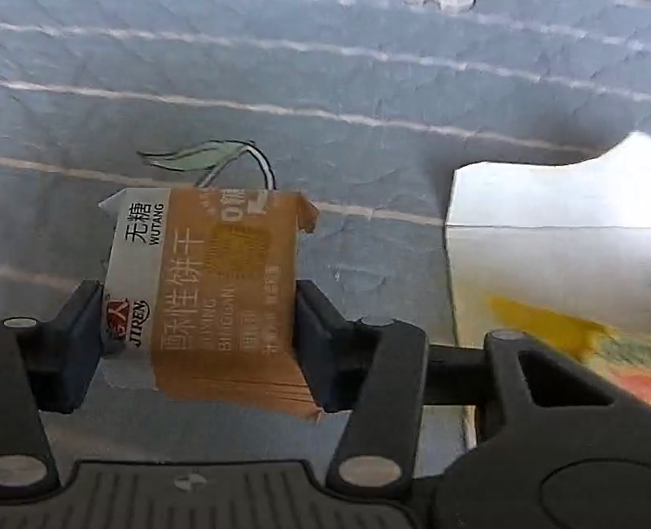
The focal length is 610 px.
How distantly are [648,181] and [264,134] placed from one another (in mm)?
211

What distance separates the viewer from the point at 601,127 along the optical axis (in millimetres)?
352

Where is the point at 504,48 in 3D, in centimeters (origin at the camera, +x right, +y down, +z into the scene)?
(13.0, -14.4, 39.4)

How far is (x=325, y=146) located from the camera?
321mm

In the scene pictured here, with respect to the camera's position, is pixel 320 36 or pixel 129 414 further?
pixel 320 36

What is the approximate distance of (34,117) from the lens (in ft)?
1.037

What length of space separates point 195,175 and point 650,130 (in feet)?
0.963

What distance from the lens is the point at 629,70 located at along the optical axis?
0.396 metres

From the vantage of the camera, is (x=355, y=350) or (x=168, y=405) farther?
(x=168, y=405)

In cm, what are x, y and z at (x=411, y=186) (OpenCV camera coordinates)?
(4.4, -3.9, 30.7)

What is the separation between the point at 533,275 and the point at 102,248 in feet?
0.659

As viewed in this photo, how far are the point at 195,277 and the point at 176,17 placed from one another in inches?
12.97

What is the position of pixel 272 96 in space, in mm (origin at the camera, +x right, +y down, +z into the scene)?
(-30, -97, 343)

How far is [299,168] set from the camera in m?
0.308

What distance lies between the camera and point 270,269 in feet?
0.402

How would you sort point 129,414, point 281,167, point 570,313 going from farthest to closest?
point 281,167, point 570,313, point 129,414

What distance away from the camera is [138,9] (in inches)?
15.47

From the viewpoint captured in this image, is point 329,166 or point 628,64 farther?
point 628,64

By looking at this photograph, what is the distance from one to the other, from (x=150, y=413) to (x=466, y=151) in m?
0.214

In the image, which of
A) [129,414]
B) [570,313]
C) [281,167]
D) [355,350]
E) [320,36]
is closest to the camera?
[355,350]

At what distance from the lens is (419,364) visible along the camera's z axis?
0.089 meters

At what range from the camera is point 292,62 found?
36.5 cm

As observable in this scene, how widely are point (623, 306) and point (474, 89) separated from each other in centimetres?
16.9
